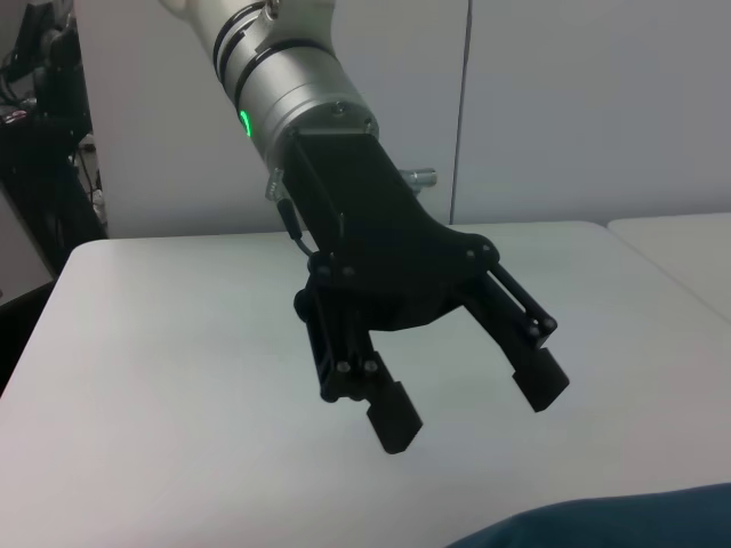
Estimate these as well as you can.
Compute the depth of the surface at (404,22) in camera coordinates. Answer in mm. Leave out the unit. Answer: 730
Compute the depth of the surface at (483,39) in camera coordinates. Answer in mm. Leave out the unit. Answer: 750
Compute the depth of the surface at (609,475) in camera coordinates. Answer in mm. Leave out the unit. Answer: 440
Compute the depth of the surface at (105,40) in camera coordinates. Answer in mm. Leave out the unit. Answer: 697
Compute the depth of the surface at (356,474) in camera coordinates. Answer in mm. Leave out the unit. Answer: 434
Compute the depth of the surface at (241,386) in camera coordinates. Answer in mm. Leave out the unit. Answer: 514
